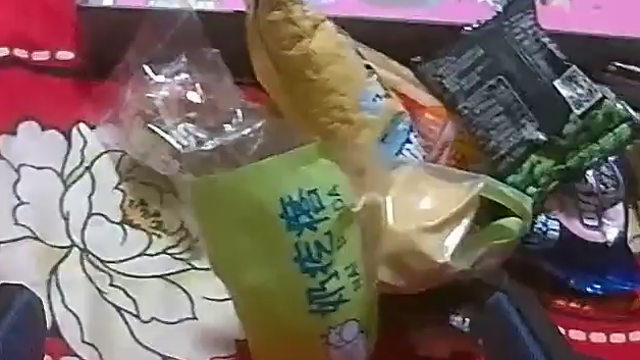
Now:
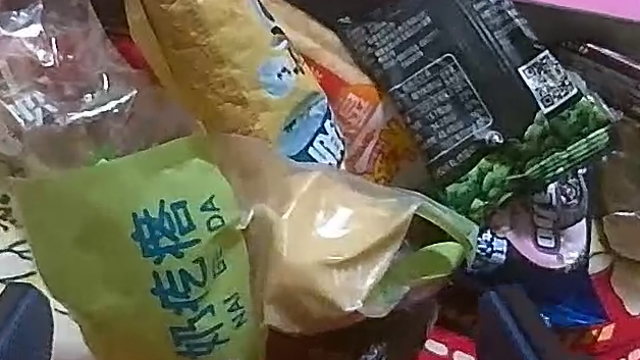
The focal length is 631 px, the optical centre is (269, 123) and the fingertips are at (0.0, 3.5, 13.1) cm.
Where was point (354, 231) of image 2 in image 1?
[441, 203]
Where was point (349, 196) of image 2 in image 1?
[434, 181]
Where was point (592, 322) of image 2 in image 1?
[638, 290]
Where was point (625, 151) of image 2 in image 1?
out of view
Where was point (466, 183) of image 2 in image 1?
[521, 173]
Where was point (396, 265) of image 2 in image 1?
[473, 233]
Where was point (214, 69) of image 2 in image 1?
[326, 97]
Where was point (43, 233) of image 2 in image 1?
[210, 221]
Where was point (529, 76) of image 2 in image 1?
[562, 87]
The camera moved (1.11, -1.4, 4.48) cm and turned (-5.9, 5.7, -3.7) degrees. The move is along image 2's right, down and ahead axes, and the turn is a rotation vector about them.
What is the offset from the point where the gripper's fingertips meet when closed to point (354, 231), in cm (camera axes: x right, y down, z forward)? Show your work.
Same point in image 1: (441, 203)
Lens distortion: small
Without the rotation = (441, 203) rotated by (5.9, -5.7, 3.7) degrees = (371, 145)
Disparity in y = 145 - 231 = -86 px
Pixels from centre = 145 - 123 = 22 px
Depth = (focal length * move down - pixels from centre * move ahead) / disparity = (631 * (-1.4) - 22 * 4.48) / (-86) = (-883.4 - 98.56) / (-86) = -981.96 / (-86) = 11.4 cm
Right of the camera = (x - centre x) * depth / focal length = (354 - 269) * 11.4 / 631 = 1.5 cm
Down from the camera = (y - centre y) * depth / focal length = (231 - 123) * 11.4 / 631 = 2.0 cm
From the fingertips = (right, down, depth) - fingertips = (1.5, 2.0, 11.4) - (0.0, 3.5, 13.1) = (1.5, -1.5, -1.7) cm
If I closed now, would that point be between the fingertips? no
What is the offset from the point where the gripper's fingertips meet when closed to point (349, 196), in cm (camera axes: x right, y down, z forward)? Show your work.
Same point in image 1: (434, 181)
Lens distortion: small
Without the rotation = (434, 181) rotated by (5.9, -5.7, 3.7) degrees = (366, 124)
Disparity in y = 124 - 196 = -72 px
Pixels from centre = 124 - 123 = 1 px
Depth = (focal length * move down - pixels from centre * move ahead) / disparity = (631 * (-1.4) - 1 * 4.48) / (-72) = (-883.4 - 4.48) / (-72) = -887.88 / (-72) = 12.3 cm
Right of the camera = (x - centre x) * depth / focal length = (349 - 269) * 12.3 / 631 = 1.6 cm
Down from the camera = (y - centre y) * depth / focal length = (196 - 123) * 12.3 / 631 = 1.4 cm
From the fingertips = (right, down, depth) - fingertips = (1.6, 1.4, 12.3) - (0.0, 3.5, 13.1) = (1.6, -2.1, -0.8) cm
If I closed now, would that point be between the fingertips? no
